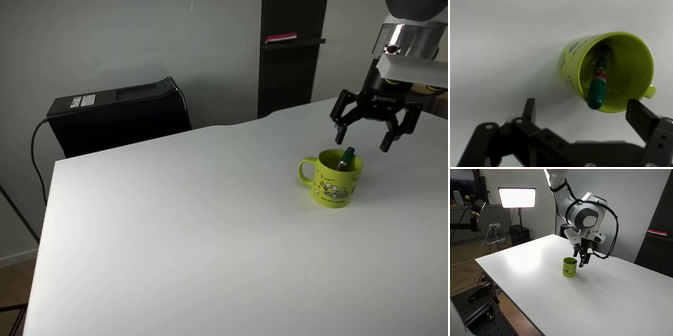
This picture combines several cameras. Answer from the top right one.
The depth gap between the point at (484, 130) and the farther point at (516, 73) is 153 millimetres.
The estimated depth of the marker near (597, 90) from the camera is 179 millimetres.
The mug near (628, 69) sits 227 millimetres from the camera.
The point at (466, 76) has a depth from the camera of 238 millimetres.
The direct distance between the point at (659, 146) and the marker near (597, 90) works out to 96 millimetres.
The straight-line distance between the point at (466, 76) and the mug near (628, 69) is 224 millimetres.
